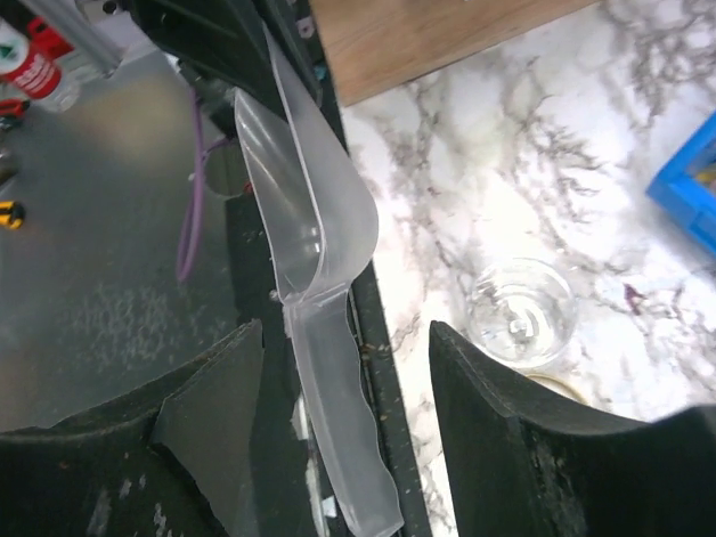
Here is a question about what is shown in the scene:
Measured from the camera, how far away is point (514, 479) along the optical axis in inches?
2.50

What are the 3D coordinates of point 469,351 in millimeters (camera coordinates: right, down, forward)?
(28, 21, 112)

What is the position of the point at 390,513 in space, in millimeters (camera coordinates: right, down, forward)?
(15, 110, 198)

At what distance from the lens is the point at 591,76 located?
445 millimetres

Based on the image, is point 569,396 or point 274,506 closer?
point 569,396

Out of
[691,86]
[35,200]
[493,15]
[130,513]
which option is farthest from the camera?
[35,200]

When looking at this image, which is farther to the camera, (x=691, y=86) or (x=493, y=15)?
(x=493, y=15)

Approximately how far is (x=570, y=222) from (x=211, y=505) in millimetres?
390

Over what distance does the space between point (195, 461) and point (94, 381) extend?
19.44 inches

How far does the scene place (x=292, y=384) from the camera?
0.425 meters

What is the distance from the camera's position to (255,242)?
0.494m

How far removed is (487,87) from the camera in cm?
47.7

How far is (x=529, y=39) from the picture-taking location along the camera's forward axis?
1.579 feet

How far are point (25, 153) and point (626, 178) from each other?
2.644 feet

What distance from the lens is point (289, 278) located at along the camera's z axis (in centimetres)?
19.4

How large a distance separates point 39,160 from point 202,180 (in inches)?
12.33

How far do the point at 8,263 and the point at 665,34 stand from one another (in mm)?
831

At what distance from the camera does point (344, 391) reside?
18.8cm

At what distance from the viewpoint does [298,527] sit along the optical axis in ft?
1.246

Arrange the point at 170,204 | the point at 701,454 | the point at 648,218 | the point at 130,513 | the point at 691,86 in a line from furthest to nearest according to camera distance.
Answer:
1. the point at 170,204
2. the point at 691,86
3. the point at 648,218
4. the point at 130,513
5. the point at 701,454

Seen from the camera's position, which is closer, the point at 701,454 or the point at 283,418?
the point at 701,454

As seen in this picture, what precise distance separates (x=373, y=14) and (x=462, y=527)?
578 millimetres

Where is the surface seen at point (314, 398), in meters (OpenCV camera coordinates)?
(-0.018, 0.054, 0.186)
